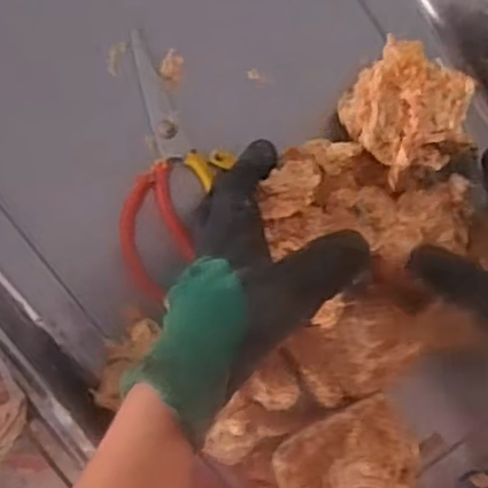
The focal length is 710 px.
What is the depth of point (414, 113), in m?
0.428
